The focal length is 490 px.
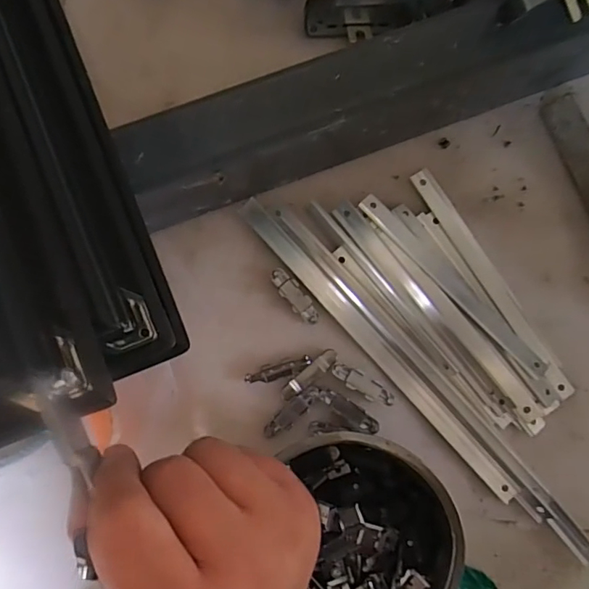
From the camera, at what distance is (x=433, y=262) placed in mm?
452

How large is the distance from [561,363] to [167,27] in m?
0.484

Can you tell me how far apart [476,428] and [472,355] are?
0.064 metres

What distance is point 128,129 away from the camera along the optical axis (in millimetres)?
362

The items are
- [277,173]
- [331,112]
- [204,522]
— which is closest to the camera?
[204,522]

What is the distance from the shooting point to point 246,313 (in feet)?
1.456

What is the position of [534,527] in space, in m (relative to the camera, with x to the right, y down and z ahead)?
(0.211, 0.206, 0.432)

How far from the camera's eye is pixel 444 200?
0.459 metres

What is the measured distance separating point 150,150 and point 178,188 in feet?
0.108

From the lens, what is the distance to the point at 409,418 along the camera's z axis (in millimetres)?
434

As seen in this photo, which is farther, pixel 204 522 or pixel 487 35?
pixel 487 35

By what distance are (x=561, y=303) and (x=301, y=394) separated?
9.99 inches

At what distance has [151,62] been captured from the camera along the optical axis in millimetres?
466

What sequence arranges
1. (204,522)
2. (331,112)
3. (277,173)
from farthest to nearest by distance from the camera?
1. (277,173)
2. (331,112)
3. (204,522)

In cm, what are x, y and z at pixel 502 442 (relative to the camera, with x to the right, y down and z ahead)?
(18.1, 13.0, 42.7)

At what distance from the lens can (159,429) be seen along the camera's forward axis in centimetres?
42.5

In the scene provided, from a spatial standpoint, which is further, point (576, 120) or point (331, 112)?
point (576, 120)

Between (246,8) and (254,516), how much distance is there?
0.467 meters

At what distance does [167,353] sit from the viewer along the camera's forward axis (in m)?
0.332

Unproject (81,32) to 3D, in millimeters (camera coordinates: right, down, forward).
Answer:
(-200, -246, 459)

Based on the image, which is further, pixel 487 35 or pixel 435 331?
pixel 435 331

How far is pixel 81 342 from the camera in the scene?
0.683ft
